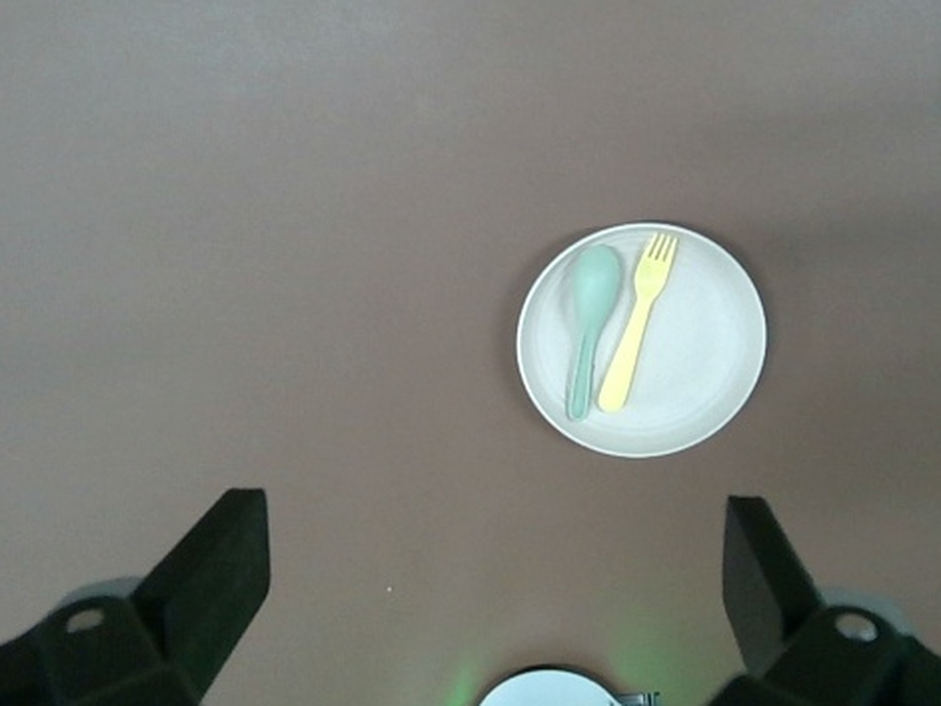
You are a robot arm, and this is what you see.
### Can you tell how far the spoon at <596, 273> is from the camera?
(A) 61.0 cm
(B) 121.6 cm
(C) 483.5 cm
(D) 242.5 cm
A

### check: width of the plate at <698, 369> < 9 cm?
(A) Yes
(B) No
B

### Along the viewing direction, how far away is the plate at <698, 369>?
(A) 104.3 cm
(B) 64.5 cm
B

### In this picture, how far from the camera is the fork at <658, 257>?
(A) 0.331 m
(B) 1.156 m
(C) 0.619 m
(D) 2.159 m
C

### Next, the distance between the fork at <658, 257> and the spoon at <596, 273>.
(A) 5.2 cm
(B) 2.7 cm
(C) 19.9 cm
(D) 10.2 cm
A

